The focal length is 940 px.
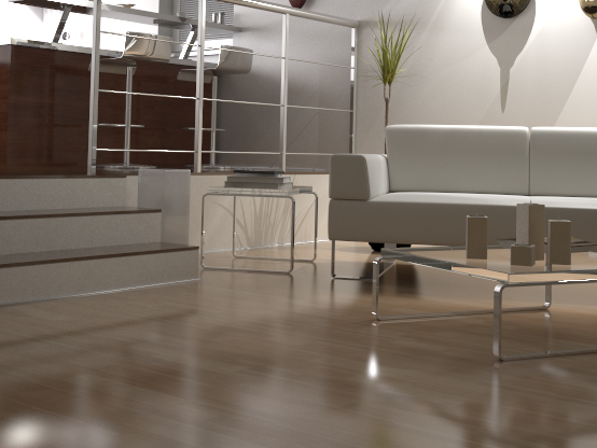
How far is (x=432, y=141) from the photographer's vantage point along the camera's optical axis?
15.8 ft

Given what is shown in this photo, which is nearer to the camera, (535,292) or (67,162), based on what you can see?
(535,292)

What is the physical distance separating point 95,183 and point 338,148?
8.29 ft

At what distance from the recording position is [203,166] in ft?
21.2

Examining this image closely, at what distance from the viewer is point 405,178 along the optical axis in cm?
481

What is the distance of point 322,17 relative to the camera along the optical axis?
20.0 ft

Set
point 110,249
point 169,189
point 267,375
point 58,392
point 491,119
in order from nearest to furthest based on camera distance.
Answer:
point 58,392 → point 267,375 → point 110,249 → point 169,189 → point 491,119

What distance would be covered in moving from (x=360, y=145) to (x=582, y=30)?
1.71 metres

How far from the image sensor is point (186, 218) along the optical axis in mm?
4795

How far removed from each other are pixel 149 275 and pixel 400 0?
306 centimetres

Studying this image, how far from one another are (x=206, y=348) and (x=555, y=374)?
3.25ft

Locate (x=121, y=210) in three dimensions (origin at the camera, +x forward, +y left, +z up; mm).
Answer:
(4242, 794, 63)

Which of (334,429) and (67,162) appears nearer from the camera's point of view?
(334,429)

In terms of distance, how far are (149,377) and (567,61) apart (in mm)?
3865

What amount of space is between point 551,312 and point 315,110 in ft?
11.0

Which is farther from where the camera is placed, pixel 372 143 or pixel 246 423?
pixel 372 143

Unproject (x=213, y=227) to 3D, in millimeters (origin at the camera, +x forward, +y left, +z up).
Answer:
(5419, 483, -17)

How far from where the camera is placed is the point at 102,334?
3.01 meters

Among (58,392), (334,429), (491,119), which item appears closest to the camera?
(334,429)

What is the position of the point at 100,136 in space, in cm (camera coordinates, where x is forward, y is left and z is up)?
(634, 134, 59)

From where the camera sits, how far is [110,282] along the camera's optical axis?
3.87 metres

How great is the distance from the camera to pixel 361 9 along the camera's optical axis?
6.40m

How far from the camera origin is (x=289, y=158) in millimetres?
6862
